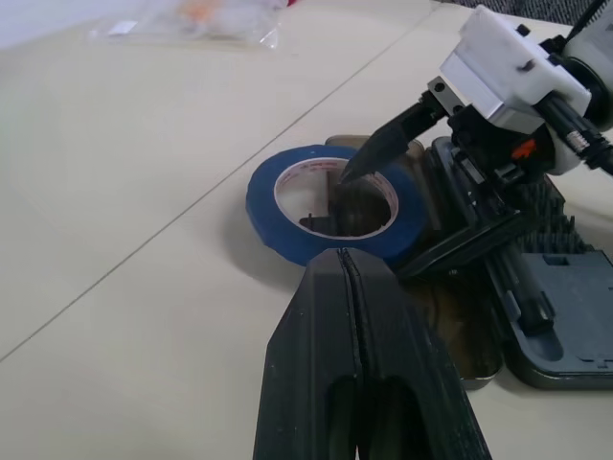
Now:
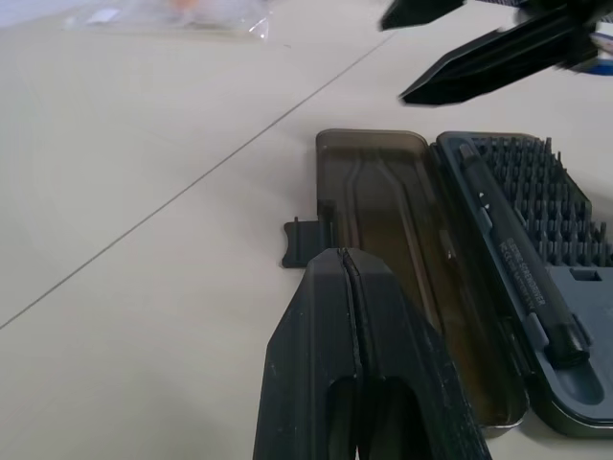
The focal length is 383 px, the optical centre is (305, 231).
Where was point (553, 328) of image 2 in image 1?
[525, 302]
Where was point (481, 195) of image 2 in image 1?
[469, 193]
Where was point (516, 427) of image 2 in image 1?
[493, 380]
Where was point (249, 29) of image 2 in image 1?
[260, 40]
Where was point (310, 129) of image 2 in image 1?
[319, 135]
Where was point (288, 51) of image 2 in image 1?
[296, 60]
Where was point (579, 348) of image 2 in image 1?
[545, 317]
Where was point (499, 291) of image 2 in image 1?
[483, 274]
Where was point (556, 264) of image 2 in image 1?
[531, 251]
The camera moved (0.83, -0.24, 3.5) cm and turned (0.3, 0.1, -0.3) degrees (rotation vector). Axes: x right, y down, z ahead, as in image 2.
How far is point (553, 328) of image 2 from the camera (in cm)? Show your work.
Same point in image 1: (525, 302)
Lens distortion: small
With the camera's turn undone = (525, 302) rotated by (-0.3, -0.1, 0.3) degrees = (524, 305)
Shift in x = 524 - 553 = -29 px
Pixels from centre = 524 - 305 = 219 px
Depth = (focal length * move right - pixels from centre * move ahead) / shift = (383 * 0.83 - 219 * 3.5) / (-29) = (317.89 - 766.5) / (-29) = -448.61 / (-29) = 15.5 cm
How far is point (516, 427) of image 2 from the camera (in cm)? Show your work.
Same point in image 1: (493, 380)
Lens distortion: small
With the camera's turn undone = (493, 380) rotated by (-0.3, -0.1, 0.3) degrees = (492, 383)
Shift in y = 383 - 427 = -44 px
Pixels from centre = 383 - 231 = 152 px
Depth = (focal length * move down - pixels from centre * move ahead) / shift = (383 * (-0.24) - 152 * 3.5) / (-44) = (-91.92 - 532) / (-44) = -623.92 / (-44) = 14.2 cm
